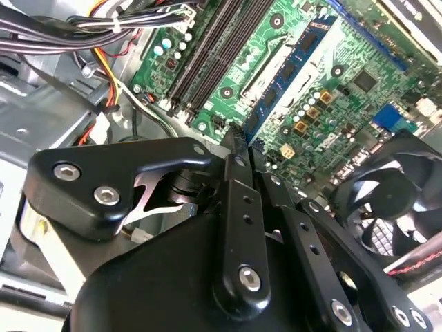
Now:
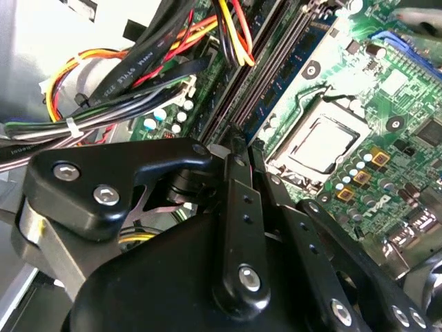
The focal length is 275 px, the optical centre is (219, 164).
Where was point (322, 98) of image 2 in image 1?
[284, 44]
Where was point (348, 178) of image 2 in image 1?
[302, 112]
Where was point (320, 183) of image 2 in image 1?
[282, 116]
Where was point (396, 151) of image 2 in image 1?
[339, 95]
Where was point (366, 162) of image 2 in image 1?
[315, 100]
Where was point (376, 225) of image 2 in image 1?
[325, 160]
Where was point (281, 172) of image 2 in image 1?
[253, 102]
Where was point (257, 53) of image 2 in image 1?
[239, 3]
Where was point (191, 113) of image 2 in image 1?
[189, 45]
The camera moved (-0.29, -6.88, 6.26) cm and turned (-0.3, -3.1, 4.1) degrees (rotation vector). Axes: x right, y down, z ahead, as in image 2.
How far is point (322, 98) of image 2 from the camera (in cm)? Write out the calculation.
Same point in image 1: (284, 44)
Lens distortion: small
Corrected for the turn = (284, 44) rotated by (0.3, 3.1, -4.1) degrees = (291, 36)
Shift in y = 36 - 98 = -62 px
Pixels from centre = 36 - 164 = -128 px
Depth = (focal length * move down - pixels from centre * move ahead) / shift = (275 * (-6.88) - (-128) * 6.26) / (-62) = (-1892 - (-801.28)) / (-62) = -1090.72 / (-62) = 17.6 cm
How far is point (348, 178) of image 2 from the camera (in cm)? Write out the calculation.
Same point in image 1: (302, 112)
Lens distortion: small
Corrected for the turn = (302, 112) rotated by (0.3, 3.1, -4.1) degrees = (315, 103)
Shift in y = 103 - 178 = -75 px
Pixels from centre = 103 - 164 = -61 px
Depth = (focal length * move down - pixels from centre * move ahead) / shift = (275 * (-6.88) - (-61) * 6.26) / (-75) = (-1892 - (-381.86)) / (-75) = -1510.14 / (-75) = 20.1 cm
